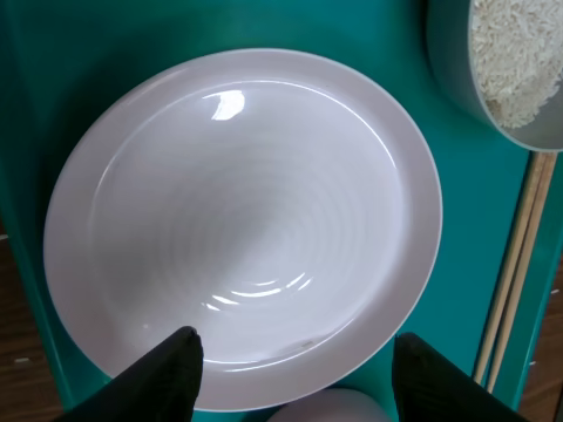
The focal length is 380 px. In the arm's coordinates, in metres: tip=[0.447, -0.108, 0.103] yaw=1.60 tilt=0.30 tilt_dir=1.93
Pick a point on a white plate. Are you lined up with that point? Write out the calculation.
White plate: pixel (244, 222)
Where the gripper would land: (238, 211)
Gap right in the image: about 0.003 m
Gap up in the image: about -0.006 m
Image right, in the arm's axes = (cos(yaw), sin(yaw)) = (cos(1.60), sin(1.60)) = (-0.029, 1.000)
Image up, in the arm's axes = (-sin(yaw), cos(yaw)) = (-1.000, -0.029)
Move = gap right * image right + gap up * image up = 0.003 * (-0.029, 1.000) + (-0.006) * (-1.000, -0.029) = (0.006, 0.003) m
Target = tip + move = (0.447, -0.108) + (0.006, 0.003) = (0.453, -0.105) m
Length of the move = sqrt(0.006^2 + 0.003^2) = 0.007 m
Lined up (within 0.02 m)? 0.007 < 0.02, so yes
